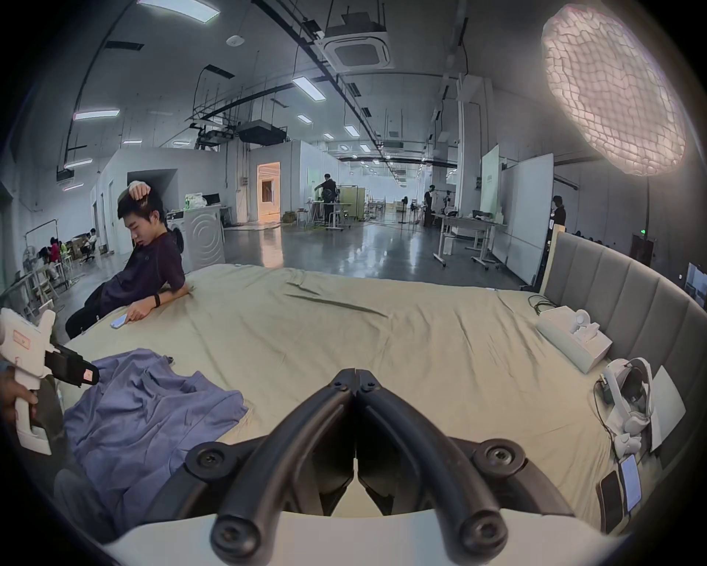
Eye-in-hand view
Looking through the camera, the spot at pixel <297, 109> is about 5.17 metres away.
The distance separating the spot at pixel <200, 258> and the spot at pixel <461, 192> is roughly 5.91 metres.
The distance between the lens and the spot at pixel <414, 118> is 5.44 metres.
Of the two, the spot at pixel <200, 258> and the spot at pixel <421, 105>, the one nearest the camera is the spot at pixel <200, 258>.
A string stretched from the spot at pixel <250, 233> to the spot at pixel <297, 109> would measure 4.43 metres.
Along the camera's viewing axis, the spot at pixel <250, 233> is 5.22 metres out.
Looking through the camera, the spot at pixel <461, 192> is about 4.85 metres away.
